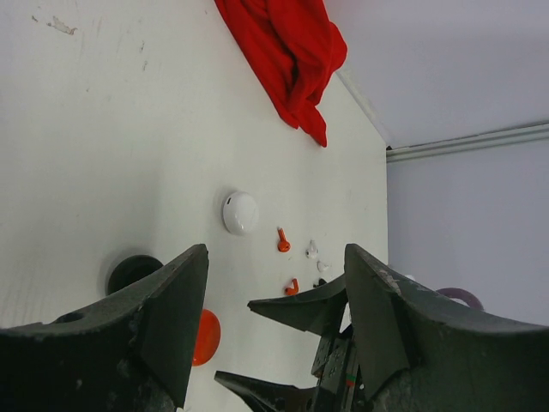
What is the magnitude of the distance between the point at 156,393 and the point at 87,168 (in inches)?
8.10

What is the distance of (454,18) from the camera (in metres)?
0.533

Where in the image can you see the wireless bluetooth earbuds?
[292, 287]

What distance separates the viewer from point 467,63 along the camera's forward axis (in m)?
0.633

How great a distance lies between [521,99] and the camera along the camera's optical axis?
724 millimetres

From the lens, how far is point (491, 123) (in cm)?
82.9

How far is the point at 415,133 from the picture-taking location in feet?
2.999

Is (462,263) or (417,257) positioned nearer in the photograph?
(462,263)

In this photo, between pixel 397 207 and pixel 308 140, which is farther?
pixel 397 207

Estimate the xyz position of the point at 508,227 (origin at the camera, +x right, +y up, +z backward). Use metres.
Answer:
(0.560, -0.053, -0.813)

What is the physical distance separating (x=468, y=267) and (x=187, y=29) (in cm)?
83.1

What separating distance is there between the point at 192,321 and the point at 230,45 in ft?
1.184

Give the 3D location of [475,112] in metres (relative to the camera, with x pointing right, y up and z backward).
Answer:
(0.465, 0.222, -0.787)

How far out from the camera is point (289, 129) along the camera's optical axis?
1.641 ft

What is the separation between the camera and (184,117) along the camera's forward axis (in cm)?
32.6

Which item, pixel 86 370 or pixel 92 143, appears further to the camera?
pixel 92 143

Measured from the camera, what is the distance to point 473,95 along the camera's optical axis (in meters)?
0.728
